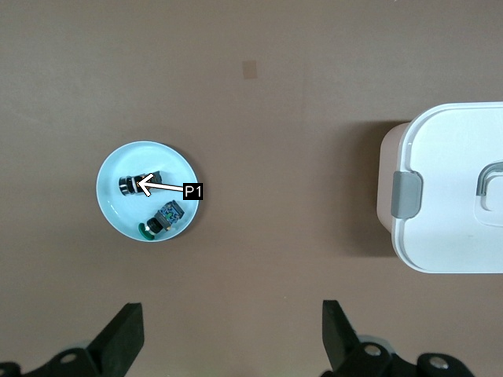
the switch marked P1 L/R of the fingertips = left
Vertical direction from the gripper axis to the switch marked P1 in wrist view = up
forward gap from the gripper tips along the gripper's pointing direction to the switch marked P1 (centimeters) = 36.5
